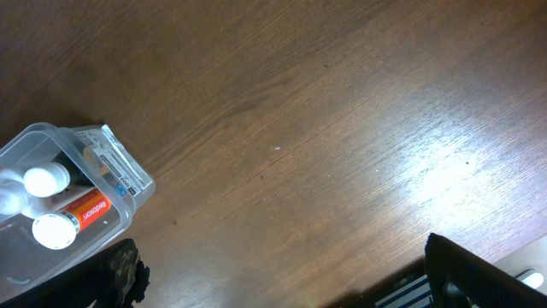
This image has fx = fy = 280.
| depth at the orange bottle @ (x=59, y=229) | 24 centimetres |
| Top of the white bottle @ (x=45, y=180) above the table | 12 centimetres |
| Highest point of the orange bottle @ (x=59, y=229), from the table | 14 centimetres |
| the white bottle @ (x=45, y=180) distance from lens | 25 centimetres |
